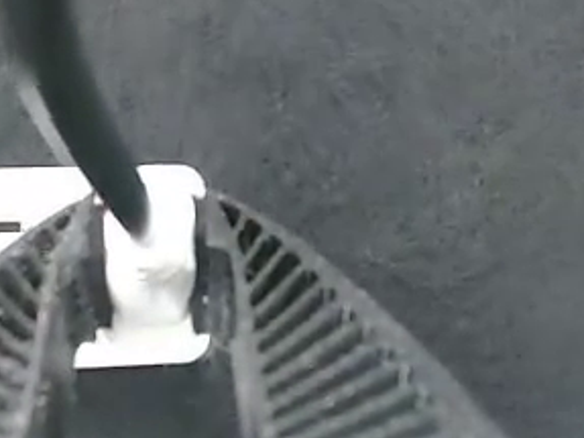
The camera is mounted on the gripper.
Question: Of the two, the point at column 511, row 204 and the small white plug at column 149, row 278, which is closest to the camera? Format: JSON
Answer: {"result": "small white plug at column 149, row 278"}

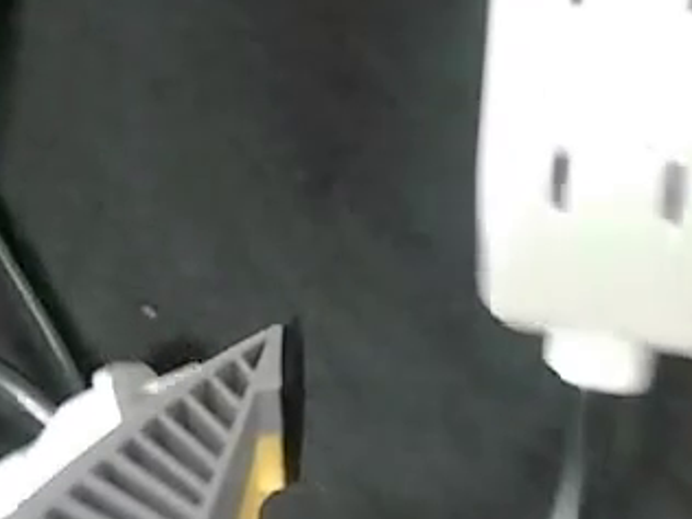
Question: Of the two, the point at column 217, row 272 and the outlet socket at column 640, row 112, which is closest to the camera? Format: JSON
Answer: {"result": "outlet socket at column 640, row 112"}

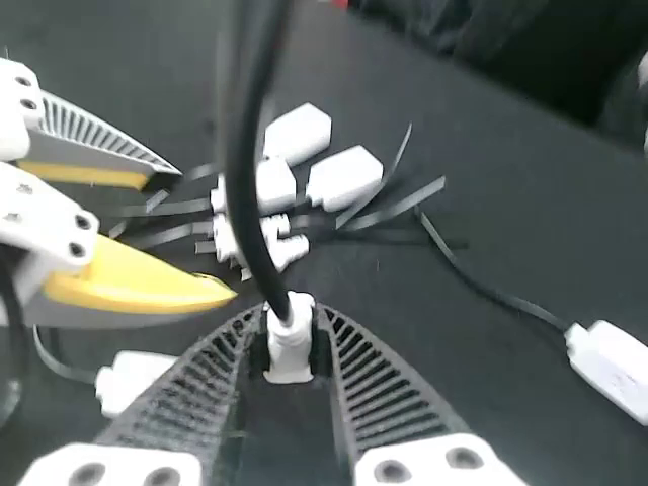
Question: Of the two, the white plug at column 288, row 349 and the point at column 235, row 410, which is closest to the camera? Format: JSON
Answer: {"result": "point at column 235, row 410"}

